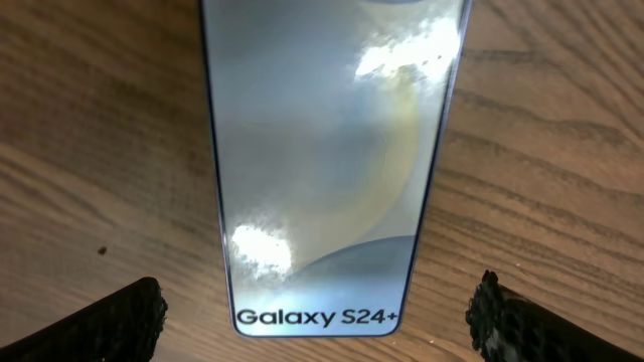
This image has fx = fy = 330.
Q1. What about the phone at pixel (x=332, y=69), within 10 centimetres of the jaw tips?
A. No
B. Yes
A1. B

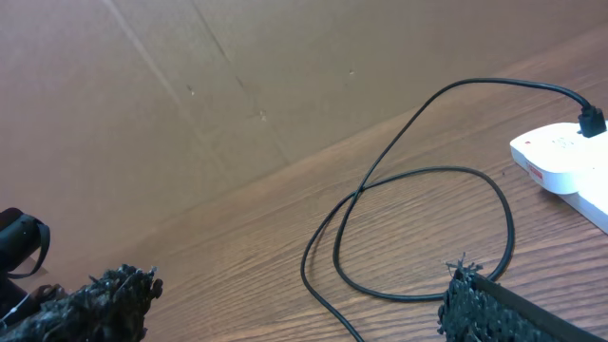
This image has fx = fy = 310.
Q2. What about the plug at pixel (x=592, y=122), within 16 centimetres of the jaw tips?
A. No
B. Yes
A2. A

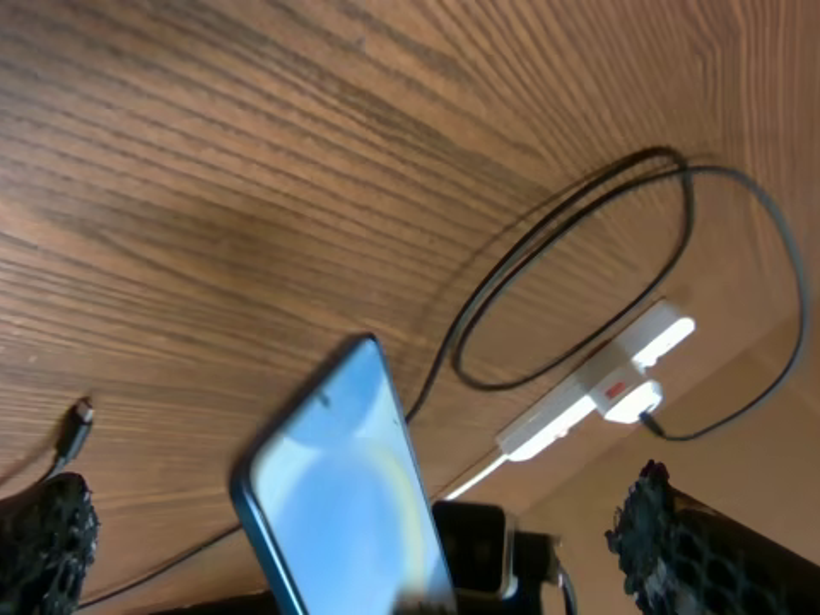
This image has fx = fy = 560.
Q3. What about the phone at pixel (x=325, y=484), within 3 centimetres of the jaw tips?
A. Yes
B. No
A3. B

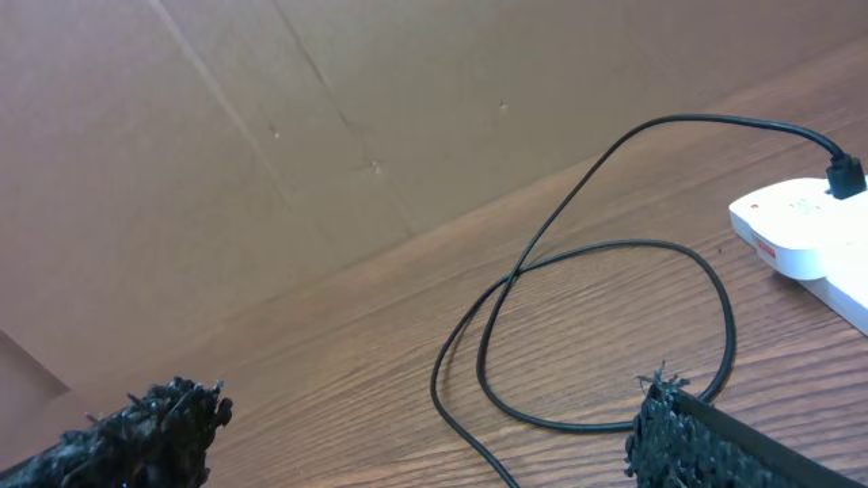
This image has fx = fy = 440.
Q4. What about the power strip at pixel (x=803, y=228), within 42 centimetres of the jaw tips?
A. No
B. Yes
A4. B

